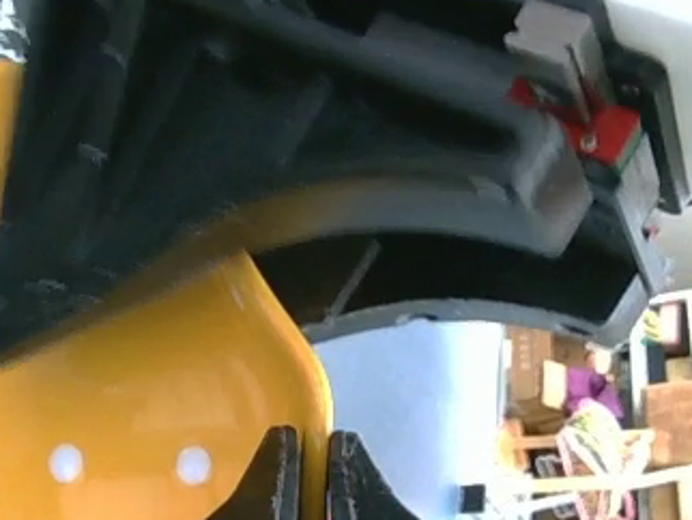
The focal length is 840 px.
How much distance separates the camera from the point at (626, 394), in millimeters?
3981 millimeters
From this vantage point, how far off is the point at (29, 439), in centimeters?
17.4 centimeters
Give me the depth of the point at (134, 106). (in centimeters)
14.6 centimeters
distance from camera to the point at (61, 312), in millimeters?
148 millimeters
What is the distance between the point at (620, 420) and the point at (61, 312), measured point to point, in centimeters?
400.6 centimeters
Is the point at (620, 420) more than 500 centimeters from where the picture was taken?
no
